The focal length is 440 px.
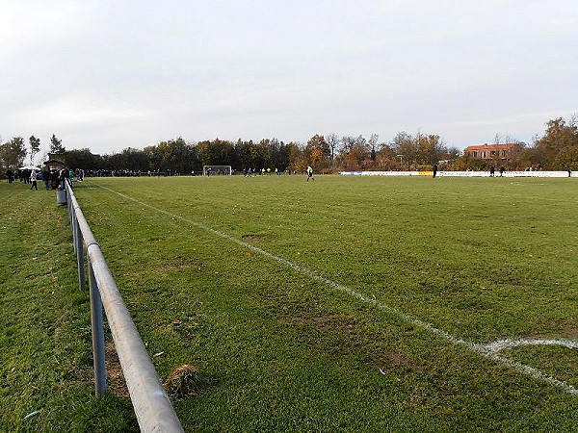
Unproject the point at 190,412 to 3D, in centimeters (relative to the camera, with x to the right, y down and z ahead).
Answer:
(-69, 138, 311)

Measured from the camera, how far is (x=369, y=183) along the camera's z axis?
138 ft

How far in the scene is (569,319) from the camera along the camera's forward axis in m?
4.83

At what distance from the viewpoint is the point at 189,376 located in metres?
3.48

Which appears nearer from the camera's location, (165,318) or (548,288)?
(165,318)

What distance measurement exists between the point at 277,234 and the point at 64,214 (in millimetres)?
9772

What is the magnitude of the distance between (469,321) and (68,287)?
5255 mm

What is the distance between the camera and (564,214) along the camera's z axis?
15.0m

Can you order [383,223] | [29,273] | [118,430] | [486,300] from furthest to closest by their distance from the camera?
[383,223] > [29,273] > [486,300] > [118,430]

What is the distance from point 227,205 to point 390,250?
1107 centimetres

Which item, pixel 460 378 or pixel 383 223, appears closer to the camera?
pixel 460 378

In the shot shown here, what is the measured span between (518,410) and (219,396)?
7.06ft

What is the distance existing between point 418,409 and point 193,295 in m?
3.44

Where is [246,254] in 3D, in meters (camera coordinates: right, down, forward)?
(-0.80, 0.71, 8.30)

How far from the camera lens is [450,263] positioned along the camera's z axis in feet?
24.7

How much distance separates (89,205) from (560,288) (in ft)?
62.2

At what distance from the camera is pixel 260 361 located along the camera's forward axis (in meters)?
3.89

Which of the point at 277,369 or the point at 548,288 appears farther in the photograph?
the point at 548,288

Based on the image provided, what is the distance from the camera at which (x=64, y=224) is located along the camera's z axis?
13.3 m

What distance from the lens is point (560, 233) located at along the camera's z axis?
427 inches

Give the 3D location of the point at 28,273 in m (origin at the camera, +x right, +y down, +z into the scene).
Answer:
(-4.26, 0.94, 7.25)

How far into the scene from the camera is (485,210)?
16.2 meters

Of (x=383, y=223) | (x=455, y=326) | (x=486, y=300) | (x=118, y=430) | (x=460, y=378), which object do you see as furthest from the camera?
(x=383, y=223)
